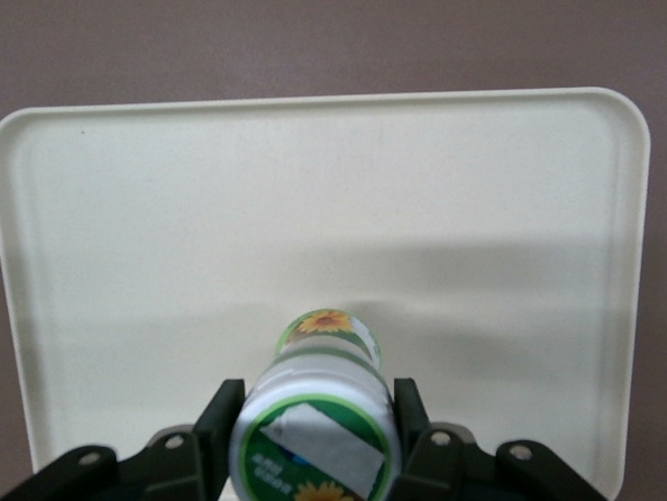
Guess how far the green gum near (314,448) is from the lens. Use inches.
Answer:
About 5.0 inches
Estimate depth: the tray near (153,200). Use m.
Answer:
About 0.272 metres
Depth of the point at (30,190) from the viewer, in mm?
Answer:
About 277 millimetres
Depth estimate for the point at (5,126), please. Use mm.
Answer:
About 266 millimetres
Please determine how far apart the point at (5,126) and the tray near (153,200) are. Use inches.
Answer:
About 3.9 inches
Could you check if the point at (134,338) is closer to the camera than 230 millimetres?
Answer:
No
